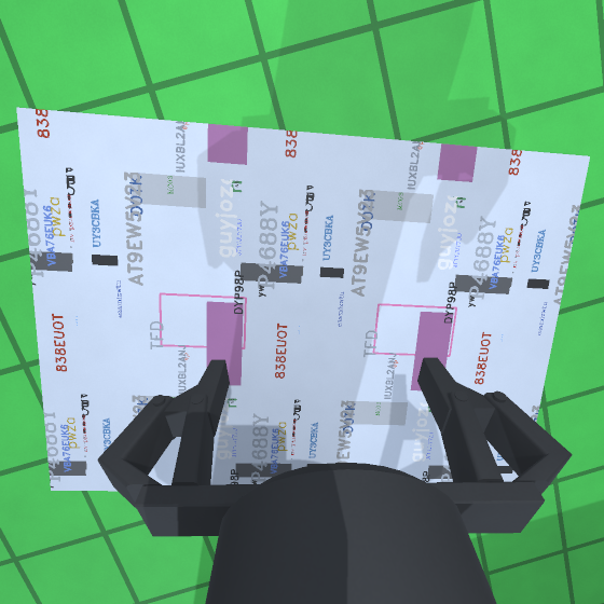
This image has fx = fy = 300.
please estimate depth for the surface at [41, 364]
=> Roughly 16.8 cm from the viewpoint.
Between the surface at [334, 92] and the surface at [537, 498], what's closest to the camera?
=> That's the surface at [537, 498].
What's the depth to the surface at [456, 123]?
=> It's about 16.0 cm away.
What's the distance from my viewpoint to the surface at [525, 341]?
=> Maybe 18.3 cm.
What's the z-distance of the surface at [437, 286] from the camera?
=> 17.4 cm.
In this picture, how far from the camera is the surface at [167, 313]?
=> It's about 16.7 cm away.
